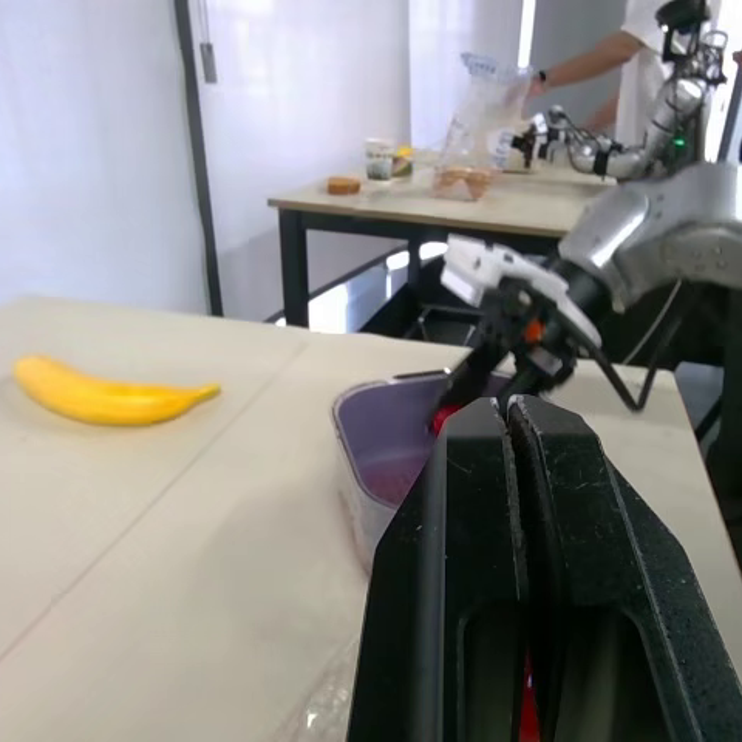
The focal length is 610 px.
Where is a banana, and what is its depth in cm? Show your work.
Position in the image: (84, 398)
Edge pixels: (18, 381), (187, 409)
Size in the image = √((187 - 18)² + (409 - 381)²) = 171 px
Real size ≈ 14.8 cm
Distance from the camera = focal length × real size / size in the image = 610 × 14.8 / 171 = 52.8 cm
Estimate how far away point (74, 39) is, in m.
0.90
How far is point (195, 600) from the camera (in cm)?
34.0
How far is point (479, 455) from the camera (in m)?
0.07
